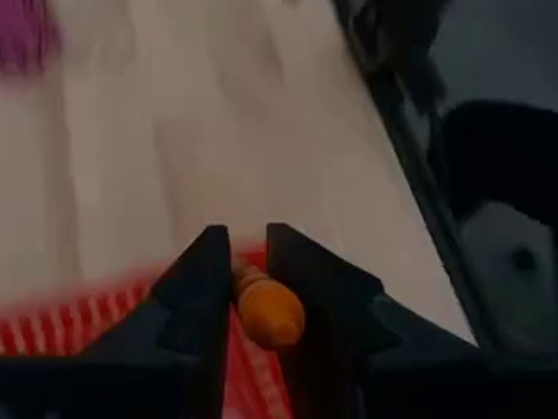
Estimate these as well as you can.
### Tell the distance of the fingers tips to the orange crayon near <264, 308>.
3.4 centimetres

